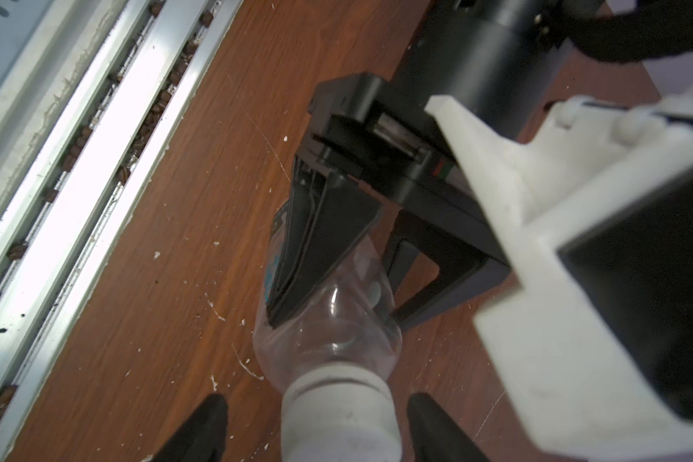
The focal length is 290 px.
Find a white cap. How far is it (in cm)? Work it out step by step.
Location: (339, 426)
Edges: (281, 433), (397, 423)
Apparent size = √((397 - 281)² + (433 - 423)²) = 116 px
Physical size ≈ 3.9 cm
Distance = focal length · physical size / apparent size = 290 · 3.9 / 116 = 9.8 cm
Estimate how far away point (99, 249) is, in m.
0.200
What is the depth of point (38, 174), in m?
0.186
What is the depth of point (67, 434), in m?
0.193
